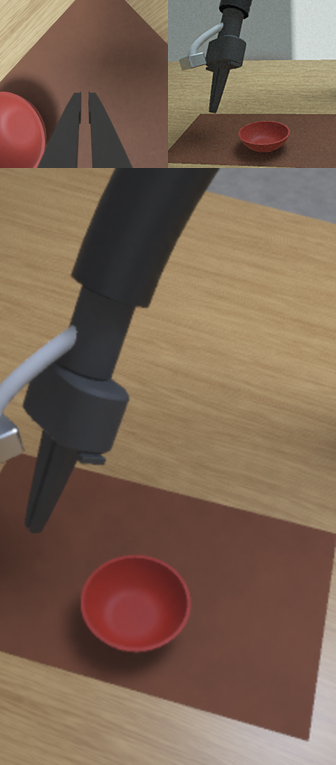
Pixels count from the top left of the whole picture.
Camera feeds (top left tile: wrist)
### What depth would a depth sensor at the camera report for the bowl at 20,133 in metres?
0.167

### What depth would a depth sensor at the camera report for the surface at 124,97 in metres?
0.138

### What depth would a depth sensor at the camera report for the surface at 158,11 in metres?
0.126

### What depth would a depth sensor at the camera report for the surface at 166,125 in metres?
0.129

